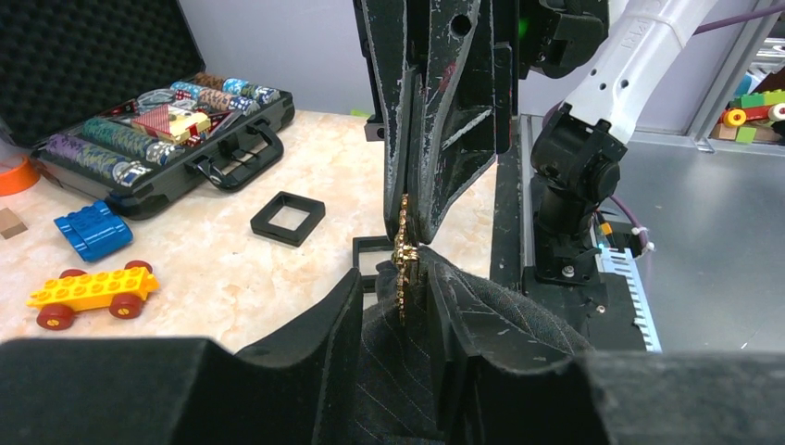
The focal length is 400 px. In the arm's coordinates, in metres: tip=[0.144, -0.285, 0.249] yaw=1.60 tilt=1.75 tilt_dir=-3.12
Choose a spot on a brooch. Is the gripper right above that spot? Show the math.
Brooch: pixel (403, 255)
Going straight down, the gripper lands at: (399, 274)
Gap right in the image ≈ 0.002 m
Gap up in the image ≈ -0.010 m (measured in the arm's xy plane; from this camera angle, the point appears above the landing spot)
Image right, in the arm's axes = (cos(yaw), sin(yaw)) = (cos(1.60), sin(1.60)) = (-0.029, 1.000)
Image up, in the arm's axes = (-sin(yaw), cos(yaw)) = (-1.000, -0.029)
Move = gap right × image right + gap up × image up = 0.002 × (-0.029, 1.000) + (-0.010) × (-1.000, -0.029) = (0.010, 0.002) m
Goal = tip + move = (0.144, -0.285) + (0.010, 0.002) = (0.154, -0.283) m
Distance to move = √(0.010² + 0.002²) = 0.010 m
Lined up (within 0.02 m)? 0.010 < 0.02, so yes
